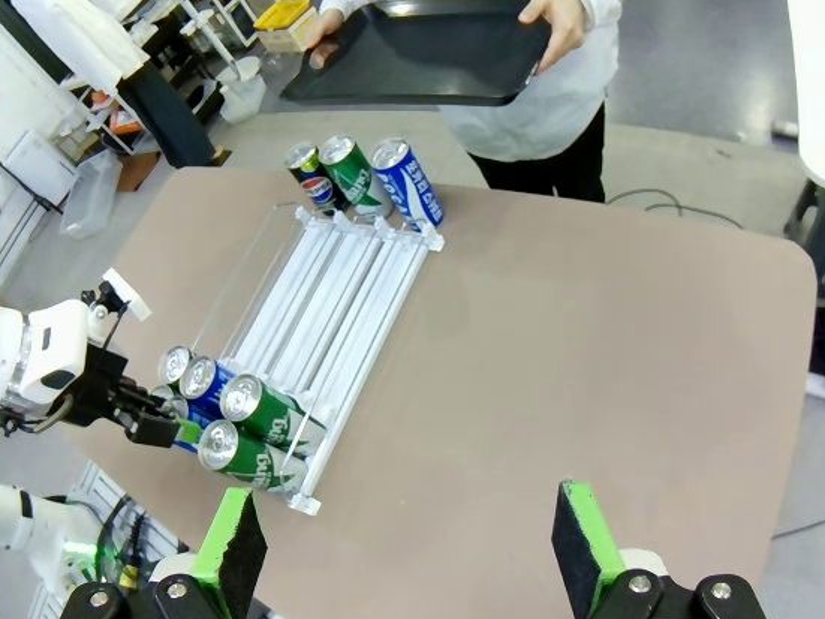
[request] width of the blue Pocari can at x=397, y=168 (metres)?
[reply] Looks like 0.046 metres.
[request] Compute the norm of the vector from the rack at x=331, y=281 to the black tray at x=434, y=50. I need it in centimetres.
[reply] About 33.3 centimetres.
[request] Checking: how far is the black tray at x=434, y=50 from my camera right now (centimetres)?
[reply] I'd estimate 59.5 centimetres.
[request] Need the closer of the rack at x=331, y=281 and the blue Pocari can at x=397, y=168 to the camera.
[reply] The blue Pocari can sits closer.
